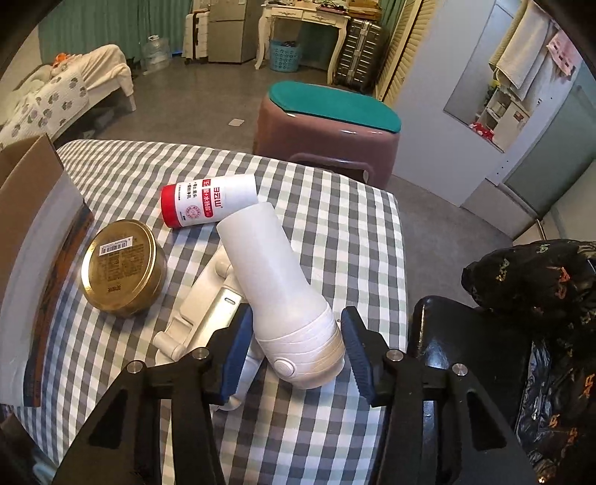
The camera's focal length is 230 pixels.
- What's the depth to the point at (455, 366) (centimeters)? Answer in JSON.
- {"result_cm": 6.3}
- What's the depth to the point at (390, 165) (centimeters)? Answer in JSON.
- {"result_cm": 48.4}
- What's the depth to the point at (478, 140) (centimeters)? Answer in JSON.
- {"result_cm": 72.6}
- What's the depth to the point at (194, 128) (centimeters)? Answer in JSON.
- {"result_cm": 105.9}
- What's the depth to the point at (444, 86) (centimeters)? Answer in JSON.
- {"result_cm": 60.8}
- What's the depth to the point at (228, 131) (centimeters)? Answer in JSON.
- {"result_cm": 106.6}
